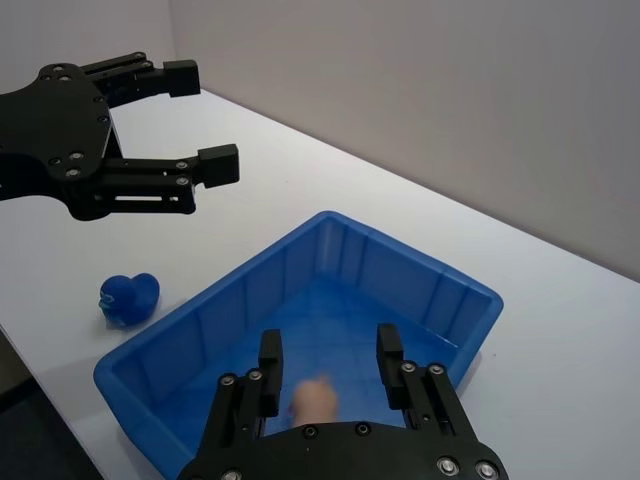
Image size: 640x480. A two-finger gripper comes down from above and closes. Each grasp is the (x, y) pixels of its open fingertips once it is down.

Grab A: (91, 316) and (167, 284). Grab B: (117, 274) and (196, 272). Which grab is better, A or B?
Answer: A

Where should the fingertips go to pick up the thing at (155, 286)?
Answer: [[99, 326], [165, 284]]

